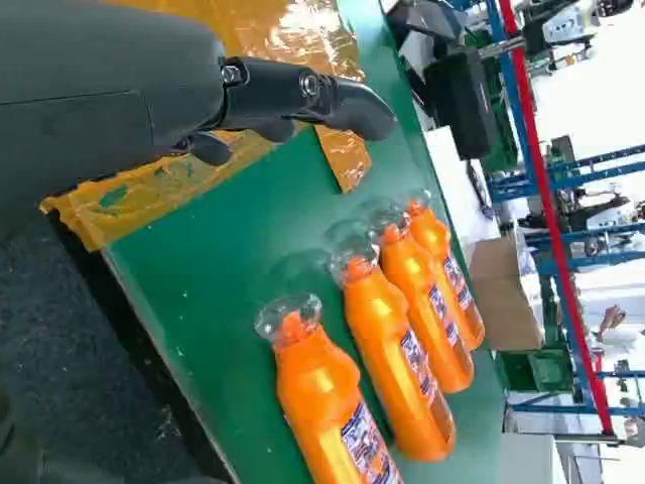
- Is the camera more than 0.5 m away from pixel (301, 340)? Write 1 for yes and 0 for no.
= 0
- Point to a yellow sheet, then give the depth in metres. Don't guess: give "None" if it isn't shown.
= (188, 171), 0.355 m
- What's the camera's distance to pixel (276, 335) in metres?
= 0.389
